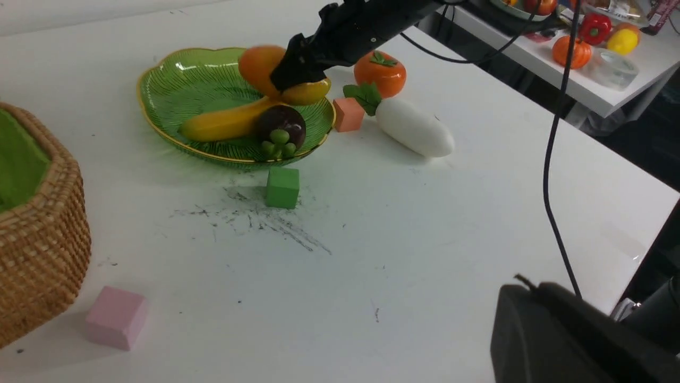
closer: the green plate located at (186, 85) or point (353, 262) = Point (353, 262)
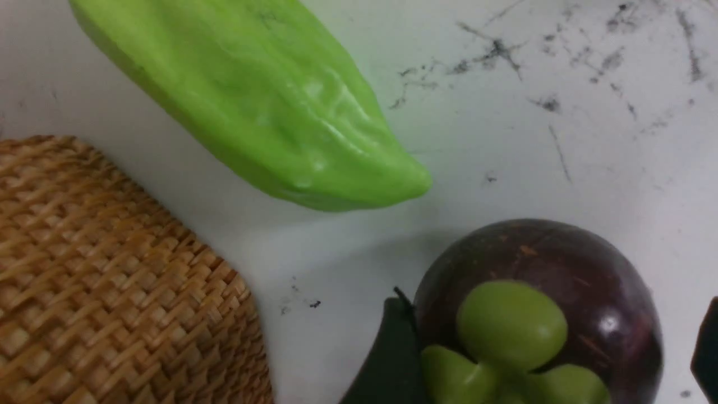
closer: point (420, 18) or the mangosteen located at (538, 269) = The mangosteen located at (538, 269)
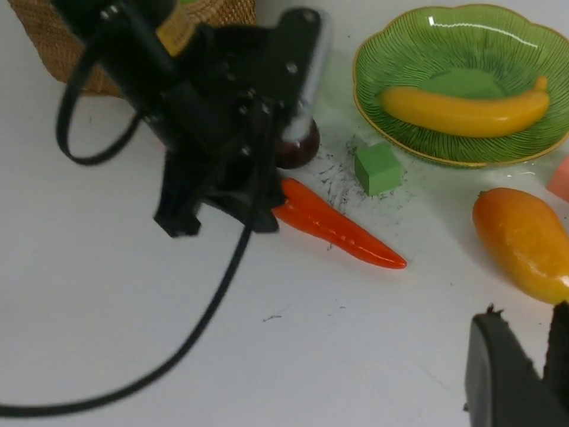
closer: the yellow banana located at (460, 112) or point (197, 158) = Point (197, 158)
